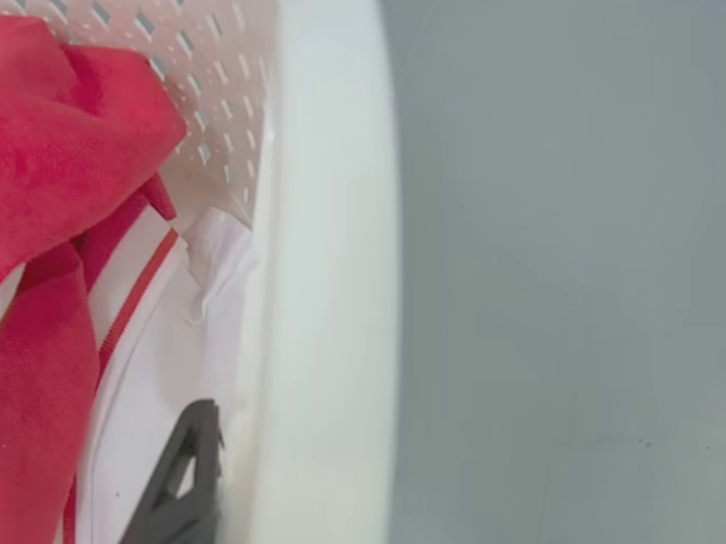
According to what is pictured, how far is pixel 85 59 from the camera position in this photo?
0.137m

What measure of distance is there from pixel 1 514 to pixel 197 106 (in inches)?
4.06

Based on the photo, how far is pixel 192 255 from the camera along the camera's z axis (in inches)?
6.09

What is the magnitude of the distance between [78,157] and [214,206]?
0.053 meters

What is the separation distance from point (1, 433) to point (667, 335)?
0.714ft

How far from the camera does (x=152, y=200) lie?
14.9 centimetres

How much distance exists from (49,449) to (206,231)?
0.220 feet

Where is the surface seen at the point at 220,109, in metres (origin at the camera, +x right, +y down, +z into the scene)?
(-0.034, -0.039, 0.146)

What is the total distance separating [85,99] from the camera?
0.133 meters

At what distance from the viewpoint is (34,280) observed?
0.120 m

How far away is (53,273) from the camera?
4.84 inches

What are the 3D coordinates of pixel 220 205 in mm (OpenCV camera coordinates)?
(-38, -18, 165)

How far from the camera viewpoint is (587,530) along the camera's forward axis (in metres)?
0.225

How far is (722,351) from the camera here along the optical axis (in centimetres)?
24.3

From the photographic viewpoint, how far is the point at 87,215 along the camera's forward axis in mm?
115

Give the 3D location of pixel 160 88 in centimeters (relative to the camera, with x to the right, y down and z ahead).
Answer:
(-4.6, -4.2, 13.9)
